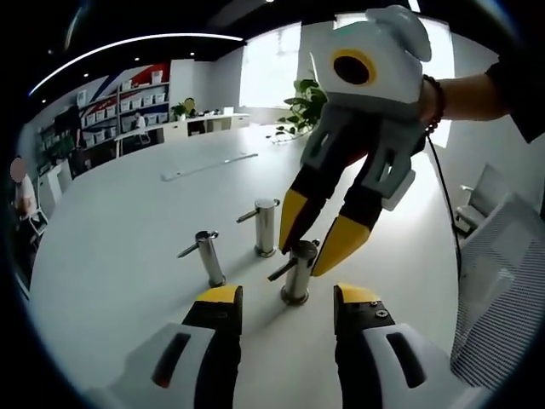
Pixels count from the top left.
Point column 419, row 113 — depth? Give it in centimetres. 8.1 cm
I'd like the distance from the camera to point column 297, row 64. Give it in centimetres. 232.0 cm
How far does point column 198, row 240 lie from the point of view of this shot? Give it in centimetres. 12.5 cm
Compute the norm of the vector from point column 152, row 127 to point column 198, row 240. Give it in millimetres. 3160 mm
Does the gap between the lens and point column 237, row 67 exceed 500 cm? No
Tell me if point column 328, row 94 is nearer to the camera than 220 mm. Yes
